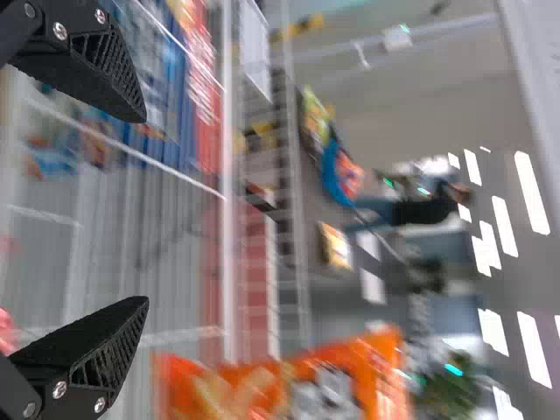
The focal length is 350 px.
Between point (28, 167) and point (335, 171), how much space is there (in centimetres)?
125.4

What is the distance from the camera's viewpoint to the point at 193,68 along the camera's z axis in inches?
18.22

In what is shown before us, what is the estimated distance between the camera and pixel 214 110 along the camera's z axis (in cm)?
48.4

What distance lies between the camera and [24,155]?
0.433 metres

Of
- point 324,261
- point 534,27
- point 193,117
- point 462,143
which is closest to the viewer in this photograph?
point 534,27

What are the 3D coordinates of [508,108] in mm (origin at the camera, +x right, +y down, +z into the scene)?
(1132, -500, 1719)

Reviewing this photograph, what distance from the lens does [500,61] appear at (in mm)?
1485

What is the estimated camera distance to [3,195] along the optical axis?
0.211 m

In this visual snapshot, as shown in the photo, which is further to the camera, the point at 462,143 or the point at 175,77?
the point at 462,143

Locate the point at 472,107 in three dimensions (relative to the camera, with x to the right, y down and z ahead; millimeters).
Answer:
(939, -505, 1709)

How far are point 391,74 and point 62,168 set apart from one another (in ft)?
5.250

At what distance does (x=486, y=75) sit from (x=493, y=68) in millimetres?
37

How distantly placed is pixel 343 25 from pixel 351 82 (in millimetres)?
388

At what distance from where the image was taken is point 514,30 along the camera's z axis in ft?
1.145

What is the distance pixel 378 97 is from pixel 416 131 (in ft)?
1.150

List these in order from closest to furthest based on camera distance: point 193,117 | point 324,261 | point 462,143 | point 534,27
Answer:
point 534,27 < point 193,117 < point 324,261 < point 462,143

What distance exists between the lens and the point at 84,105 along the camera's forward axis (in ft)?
1.337

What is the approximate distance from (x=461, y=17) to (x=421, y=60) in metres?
0.253

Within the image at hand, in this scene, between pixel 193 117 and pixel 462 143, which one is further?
pixel 462 143

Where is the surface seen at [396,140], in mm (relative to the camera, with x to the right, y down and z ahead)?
(648, -389, 1978)

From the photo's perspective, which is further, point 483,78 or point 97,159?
point 483,78

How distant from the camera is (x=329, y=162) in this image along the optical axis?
5.136 feet

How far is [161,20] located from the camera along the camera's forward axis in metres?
0.435
